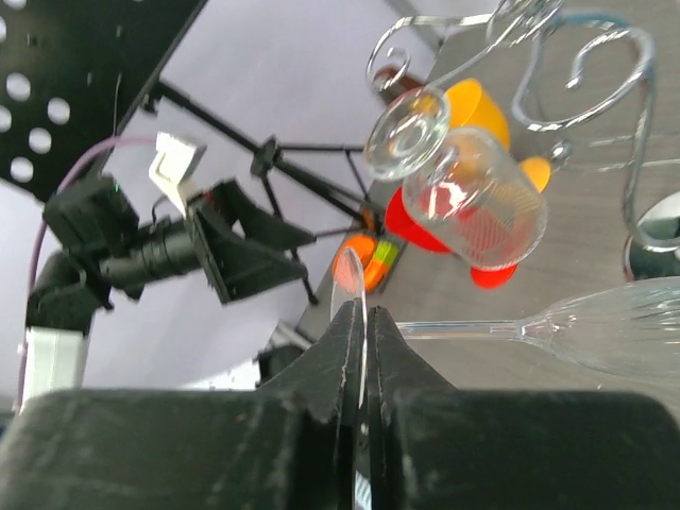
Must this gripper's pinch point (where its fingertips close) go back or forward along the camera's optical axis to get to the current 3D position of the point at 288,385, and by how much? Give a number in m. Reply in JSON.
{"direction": "back", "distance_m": 0.069}

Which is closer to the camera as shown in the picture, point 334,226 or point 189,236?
point 189,236

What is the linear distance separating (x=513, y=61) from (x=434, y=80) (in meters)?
0.21

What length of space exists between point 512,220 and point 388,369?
20.5cm

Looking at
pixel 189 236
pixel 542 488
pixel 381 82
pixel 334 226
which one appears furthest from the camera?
pixel 334 226

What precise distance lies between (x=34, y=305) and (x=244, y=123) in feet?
1.70

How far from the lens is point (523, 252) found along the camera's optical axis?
28.7cm

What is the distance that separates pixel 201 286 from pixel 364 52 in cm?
58.7

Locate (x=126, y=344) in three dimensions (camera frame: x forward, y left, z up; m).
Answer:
(0.861, 0.385, -0.163)

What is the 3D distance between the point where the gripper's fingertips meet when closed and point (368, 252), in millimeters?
659

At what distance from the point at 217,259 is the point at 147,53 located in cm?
28.1

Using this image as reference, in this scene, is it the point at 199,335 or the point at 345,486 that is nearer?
the point at 345,486

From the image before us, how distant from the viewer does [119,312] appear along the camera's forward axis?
84.7 centimetres

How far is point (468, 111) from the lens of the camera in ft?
1.81

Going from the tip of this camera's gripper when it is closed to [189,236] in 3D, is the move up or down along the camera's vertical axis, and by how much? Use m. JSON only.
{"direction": "up", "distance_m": 0.035}

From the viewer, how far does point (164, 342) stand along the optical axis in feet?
2.92

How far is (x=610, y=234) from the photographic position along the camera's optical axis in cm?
48.9

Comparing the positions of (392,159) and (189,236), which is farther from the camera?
(189,236)

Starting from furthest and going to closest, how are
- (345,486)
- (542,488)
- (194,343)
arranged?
(194,343), (345,486), (542,488)

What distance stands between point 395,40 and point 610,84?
0.54m

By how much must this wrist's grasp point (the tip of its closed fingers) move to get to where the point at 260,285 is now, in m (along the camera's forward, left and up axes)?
(0.308, 0.085, -0.012)

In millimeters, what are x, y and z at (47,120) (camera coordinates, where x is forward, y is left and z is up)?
(558, 340, 157)

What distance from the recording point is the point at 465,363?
22.38 inches

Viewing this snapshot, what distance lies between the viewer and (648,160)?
1.612 ft

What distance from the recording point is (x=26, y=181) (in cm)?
58.2

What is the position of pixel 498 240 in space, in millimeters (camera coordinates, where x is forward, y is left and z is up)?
(274, -97, 9)

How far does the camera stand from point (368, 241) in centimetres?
82.0
